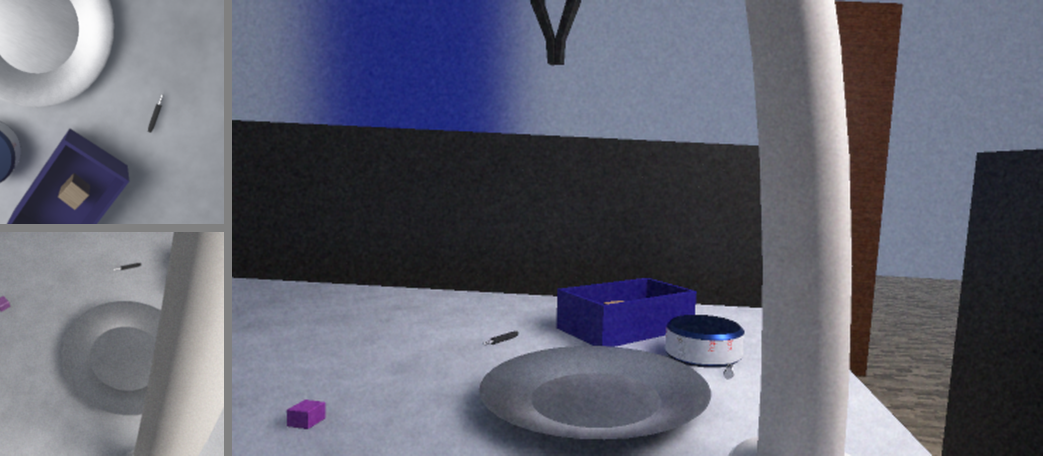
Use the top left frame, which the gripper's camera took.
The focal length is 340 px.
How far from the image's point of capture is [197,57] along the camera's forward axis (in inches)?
16.69

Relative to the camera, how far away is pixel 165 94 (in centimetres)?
43.5

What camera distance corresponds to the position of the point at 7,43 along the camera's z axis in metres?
0.415

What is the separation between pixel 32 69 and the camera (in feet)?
1.387

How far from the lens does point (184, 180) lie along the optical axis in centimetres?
46.5

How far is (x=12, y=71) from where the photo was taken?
1.381 feet

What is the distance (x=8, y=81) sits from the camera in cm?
41.9
